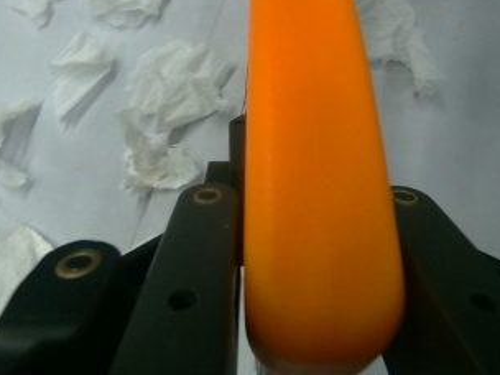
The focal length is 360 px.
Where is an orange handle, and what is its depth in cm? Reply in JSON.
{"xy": [323, 262], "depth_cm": 6.4}
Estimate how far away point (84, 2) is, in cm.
23.4
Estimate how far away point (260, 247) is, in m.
0.07
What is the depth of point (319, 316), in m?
0.06
